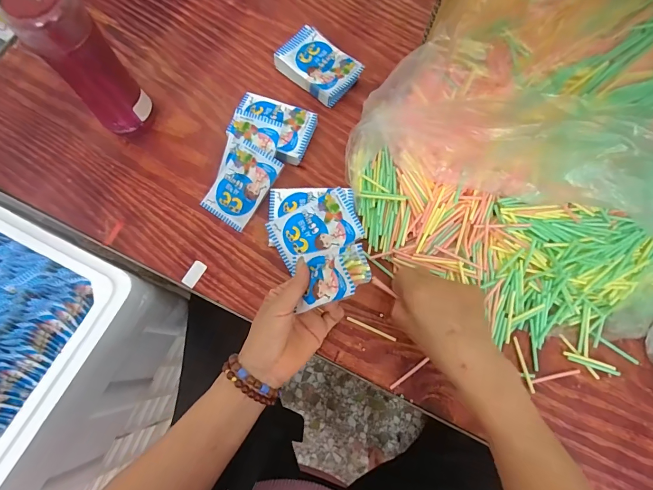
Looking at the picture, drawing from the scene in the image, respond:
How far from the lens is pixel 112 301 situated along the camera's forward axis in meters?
0.418

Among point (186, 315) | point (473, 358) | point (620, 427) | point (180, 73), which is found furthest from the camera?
point (186, 315)

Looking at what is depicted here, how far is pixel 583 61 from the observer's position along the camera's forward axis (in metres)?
0.425

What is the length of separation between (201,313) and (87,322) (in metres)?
0.197

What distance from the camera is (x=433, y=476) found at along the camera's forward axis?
504mm

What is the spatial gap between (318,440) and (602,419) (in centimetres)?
70.2

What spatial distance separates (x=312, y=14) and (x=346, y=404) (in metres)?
0.895

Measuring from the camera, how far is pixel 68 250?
1.406 feet

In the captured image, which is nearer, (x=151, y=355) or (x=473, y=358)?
(x=473, y=358)

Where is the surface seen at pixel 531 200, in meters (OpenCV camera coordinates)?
(0.232, -0.050, 0.406)

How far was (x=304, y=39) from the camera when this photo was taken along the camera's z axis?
514 millimetres

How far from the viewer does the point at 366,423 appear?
3.147ft

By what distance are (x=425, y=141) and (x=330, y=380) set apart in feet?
2.466

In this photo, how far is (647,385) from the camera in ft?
1.335

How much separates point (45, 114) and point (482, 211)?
1.989ft

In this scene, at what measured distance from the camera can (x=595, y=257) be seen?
40.8 centimetres

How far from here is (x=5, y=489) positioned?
374mm

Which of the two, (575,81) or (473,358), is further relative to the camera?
(575,81)

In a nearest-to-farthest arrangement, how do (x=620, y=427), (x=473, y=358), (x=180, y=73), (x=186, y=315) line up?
(x=473, y=358)
(x=620, y=427)
(x=180, y=73)
(x=186, y=315)

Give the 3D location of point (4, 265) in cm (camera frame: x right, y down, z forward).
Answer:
(-49.7, 3.1, 55.4)

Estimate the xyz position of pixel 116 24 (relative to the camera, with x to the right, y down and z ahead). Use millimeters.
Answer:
(-318, -334, 546)

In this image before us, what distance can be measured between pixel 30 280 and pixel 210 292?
31.9cm

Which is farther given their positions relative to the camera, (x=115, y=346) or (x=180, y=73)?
(x=180, y=73)
